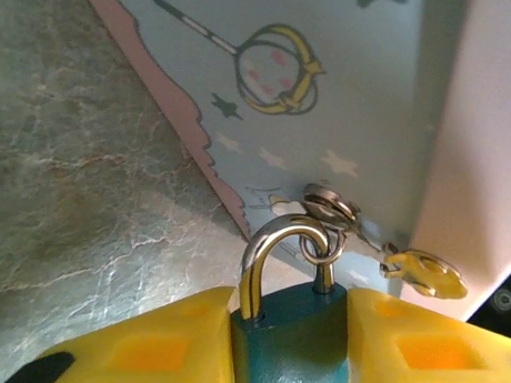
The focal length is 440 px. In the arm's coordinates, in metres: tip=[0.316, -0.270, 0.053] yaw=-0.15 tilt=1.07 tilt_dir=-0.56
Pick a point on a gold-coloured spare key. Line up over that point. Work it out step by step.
Gold-coloured spare key: pixel (424, 274)
Where the gripper would land: (147, 227)
Gap right in the image: about 0.011 m
Gap up in the image: about 0.018 m, ignoring height (the point only appears below the landing spot because of the viewpoint)
Image right, in the arm's axes = (cos(yaw), sin(yaw)) = (cos(-0.15), sin(-0.15)) = (0.989, -0.149)
Image up, in the arm's axes = (-sin(yaw), cos(yaw)) = (0.149, 0.989)
Move = gap right * image right + gap up * image up = 0.011 * (0.989, -0.149) + 0.018 * (0.149, 0.989) = (0.014, 0.016) m
New position = tip + move = (0.316, -0.270) + (0.014, 0.016) = (0.330, -0.254) m
Distance to move = sqrt(0.014^2 + 0.016^2) = 0.021 m
Lined up already (within 0.02 m)? 0.021 >= 0.02, so no
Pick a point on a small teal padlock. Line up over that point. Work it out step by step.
Small teal padlock: pixel (291, 369)
Where the gripper would land: (147, 227)
Gap right in the image: about -0.012 m, ignoring height (the point only appears right of the landing spot because of the viewpoint)
Gap up in the image: about 0.006 m, ignoring height (the point only appears below the landing spot because of the viewpoint)
Image right, in the arm's axes = (cos(yaw), sin(yaw)) = (cos(-0.15), sin(-0.15)) = (0.989, -0.149)
Image up, in the arm's axes = (-sin(yaw), cos(yaw)) = (0.149, 0.989)
Move = gap right * image right + gap up * image up = -0.012 * (0.989, -0.149) + 0.006 * (0.149, 0.989) = (-0.011, 0.008) m
New position = tip + move = (0.316, -0.270) + (-0.011, 0.008) = (0.305, -0.262) m
Distance to move = sqrt((-0.011)^2 + 0.008^2) = 0.014 m
Lined up already (within 0.02 m)? 0.014 < 0.02, so yes
